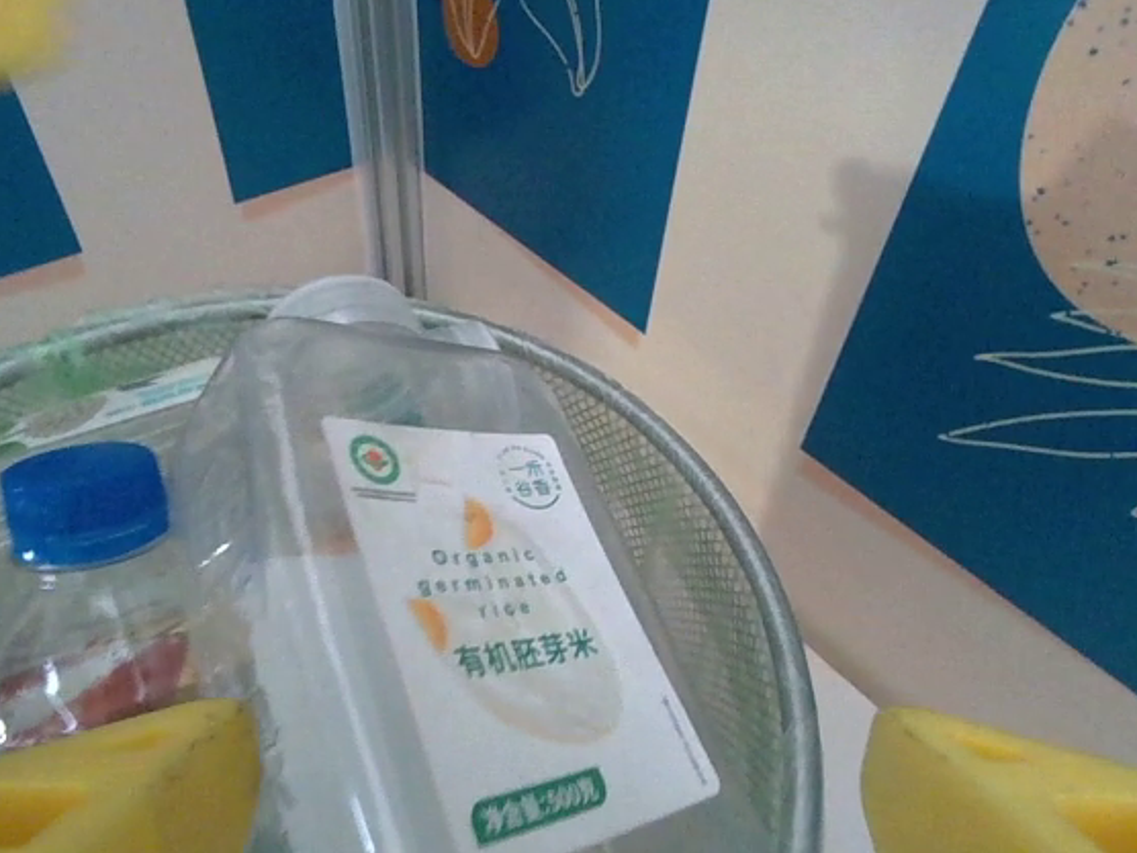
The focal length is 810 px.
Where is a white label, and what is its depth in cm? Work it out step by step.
Position in the image: (493, 657)
Edge pixels: (433, 428), (599, 841)
Apparent span = sqrt((599 - 433)^2 + (841 - 428)^2) = 445 px
True span ≈ 8.6 cm
Distance = focal length * true span / apparent span = 810 * 8.6 / 445 = 15.7 cm
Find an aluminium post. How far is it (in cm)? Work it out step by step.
Position in the image: (381, 125)
Edge pixels: (350, 131), (421, 127)
Apparent span = sqrt((421 - 350)^2 + (131 - 127)^2) = 71 px
True span ≈ 5.4 cm
Distance = focal length * true span / apparent span = 810 * 5.4 / 71 = 61.6 cm
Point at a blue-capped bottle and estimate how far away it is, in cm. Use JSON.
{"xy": [84, 504], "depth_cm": 16.1}
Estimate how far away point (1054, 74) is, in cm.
27.6
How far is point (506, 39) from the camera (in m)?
0.49
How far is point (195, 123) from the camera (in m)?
0.53
